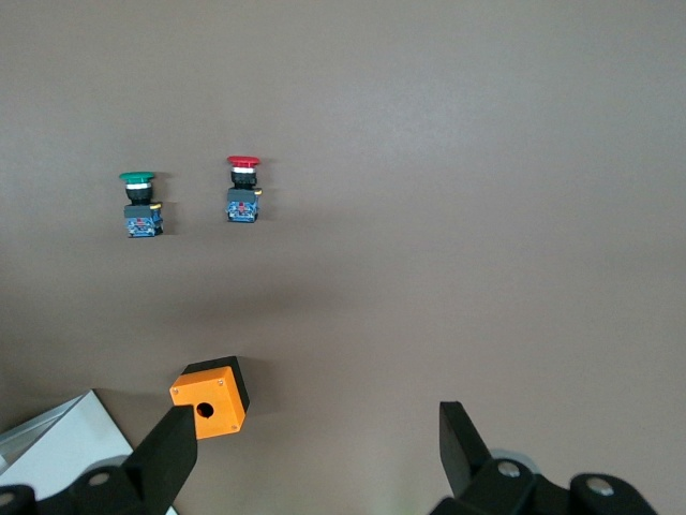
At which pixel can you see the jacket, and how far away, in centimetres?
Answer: No jacket in view, so I can't say.
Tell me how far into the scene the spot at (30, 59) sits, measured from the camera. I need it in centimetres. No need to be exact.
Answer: approximately 48 centimeters
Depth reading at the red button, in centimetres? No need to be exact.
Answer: approximately 49 centimeters
